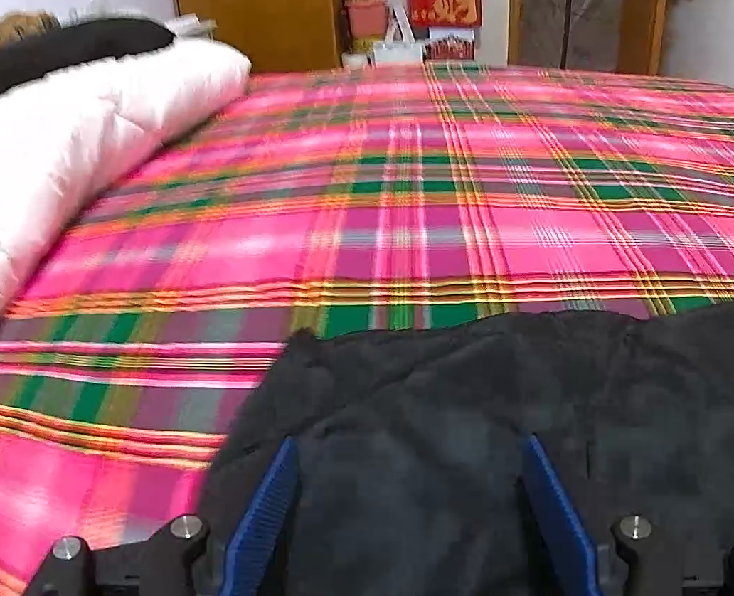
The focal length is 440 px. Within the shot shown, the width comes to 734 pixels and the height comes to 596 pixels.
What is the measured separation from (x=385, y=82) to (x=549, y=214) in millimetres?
586

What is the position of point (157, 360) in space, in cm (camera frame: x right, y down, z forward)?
(-15.7, 4.4, 29.6)

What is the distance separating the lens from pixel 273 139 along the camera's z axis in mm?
627

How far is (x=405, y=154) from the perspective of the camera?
519mm

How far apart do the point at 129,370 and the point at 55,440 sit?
0.081 metres

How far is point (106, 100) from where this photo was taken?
0.504 m

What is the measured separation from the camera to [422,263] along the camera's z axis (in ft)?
1.130

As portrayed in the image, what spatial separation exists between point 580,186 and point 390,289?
0.269 m

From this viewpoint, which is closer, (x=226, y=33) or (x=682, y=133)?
(x=682, y=133)

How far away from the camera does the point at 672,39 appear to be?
1755mm

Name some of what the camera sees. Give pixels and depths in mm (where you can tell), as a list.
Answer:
- bed [486, 206]: 404 mm
- black garment [628, 476]
- pale pink quilted coat [23, 192]

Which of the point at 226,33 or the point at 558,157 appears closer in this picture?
the point at 558,157

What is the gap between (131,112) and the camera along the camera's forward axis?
0.552 metres

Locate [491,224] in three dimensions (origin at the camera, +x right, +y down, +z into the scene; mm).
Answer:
(111, -67, 378)

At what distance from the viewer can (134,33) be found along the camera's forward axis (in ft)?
1.947

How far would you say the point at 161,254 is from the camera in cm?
40.3

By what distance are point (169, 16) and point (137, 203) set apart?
72.70 inches

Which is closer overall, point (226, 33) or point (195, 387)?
point (195, 387)
